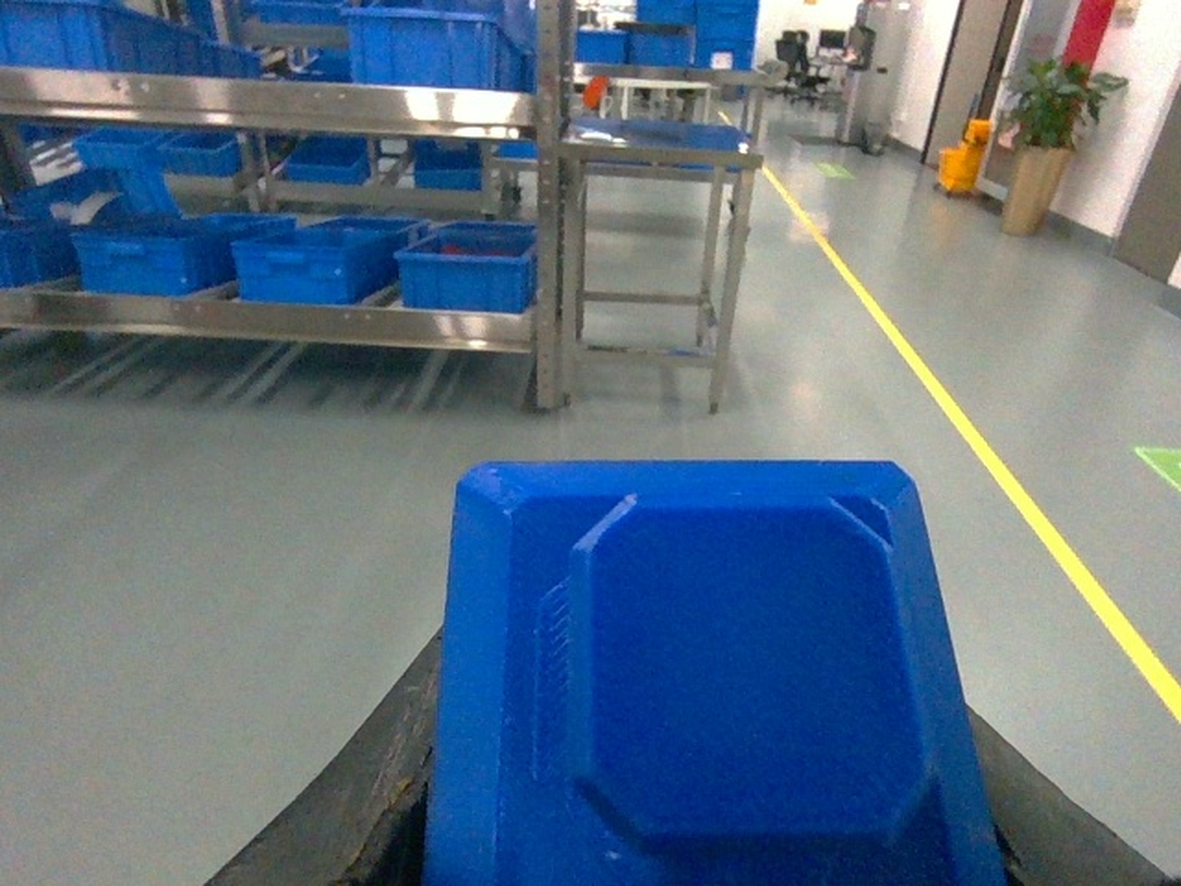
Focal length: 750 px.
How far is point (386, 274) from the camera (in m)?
2.33
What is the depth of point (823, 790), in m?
0.06
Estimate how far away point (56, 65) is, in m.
1.72
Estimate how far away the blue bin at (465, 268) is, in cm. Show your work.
Physical span ~ 35.7 cm
Edge pixels: (401, 268), (536, 268)
Apparent span = 536 - 401 = 135 px
Distance from the camera = focal length * physical span / apparent span = 750 * 35.7 / 135 = 198.3 cm
